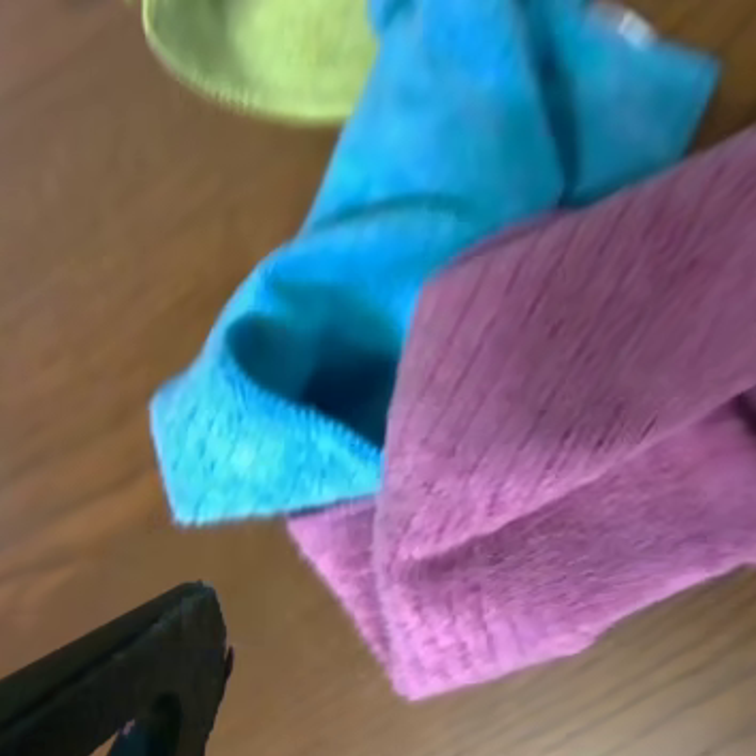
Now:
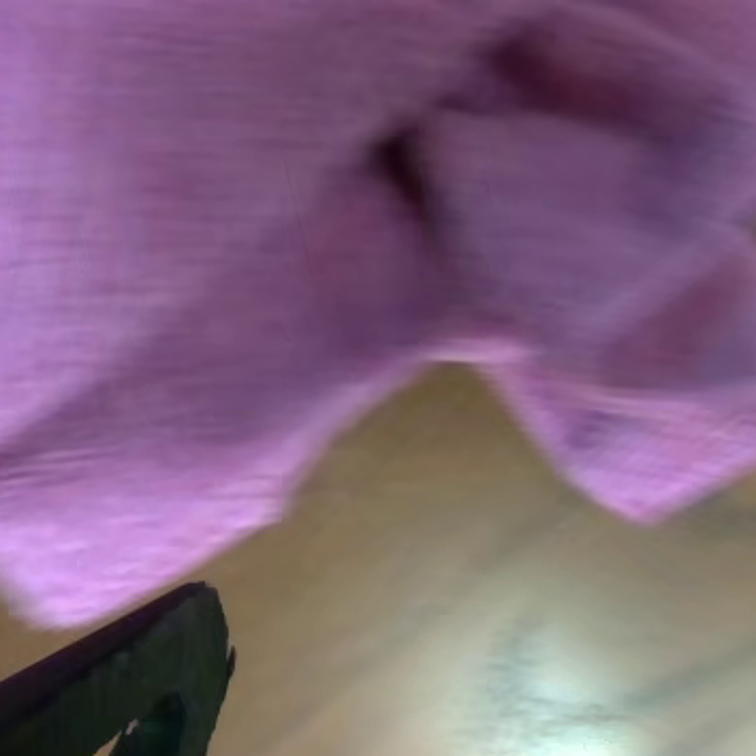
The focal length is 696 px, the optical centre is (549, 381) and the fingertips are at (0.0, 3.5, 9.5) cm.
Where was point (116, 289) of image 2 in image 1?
[552, 465]
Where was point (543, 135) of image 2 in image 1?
out of view
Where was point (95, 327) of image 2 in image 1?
[532, 487]
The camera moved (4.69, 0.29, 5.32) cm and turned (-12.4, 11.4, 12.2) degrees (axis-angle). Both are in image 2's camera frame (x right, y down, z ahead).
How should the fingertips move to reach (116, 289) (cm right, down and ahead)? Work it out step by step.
In image 1: (552, 465)
Lens distortion: small
Corrected for the turn = (552, 465) rotated by (12.4, -11.4, -12.2) degrees = (414, 327)
Parallax in x = 414 - 116 = 298 px
Pixels from centre = 414 - 549 = -135 px
Depth = (focal length · move right - pixels from centre · move ahead) / parallax = (696 · 4.69 - (-135) · 5.32) / 298 = (3264.24 - (-718.2)) / 298 = 3982.44 / 298 = 13.4 cm
Right of the camera = (x - centre x) · depth / focal length = (116 - 549) · 13.4 / 696 = -8.3 cm
Down from the camera = (y - centre y) · depth / focal length = (289 - 381) · 13.4 / 696 = -1.8 cm
Offset = (right, down, depth) - fingertips = (-8.3, -1.8, 13.4) - (0.0, 3.5, 9.5) = (-8.3, -5.3, 3.9) cm
Between the fingers? no
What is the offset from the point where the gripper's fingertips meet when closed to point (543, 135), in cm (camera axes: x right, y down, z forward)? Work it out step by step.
In image 1: out of view, so can't triangulate
Depth ≈ 15.0 cm
Right of the camera = (x - centre x) · depth / focal length = (543 - 549) · 15.0 / 696 = -0.1 cm
Down from the camera = (y - centre y) · depth / focal length = (135 - 381) · 15.0 / 696 = -5.3 cm
Offset = (right, down, depth) - fingertips = (-0.1, -5.3, 15.0) - (0.0, 3.5, 9.5) = (-0.1, -8.8, 5.5) cm
Between the fingers? no
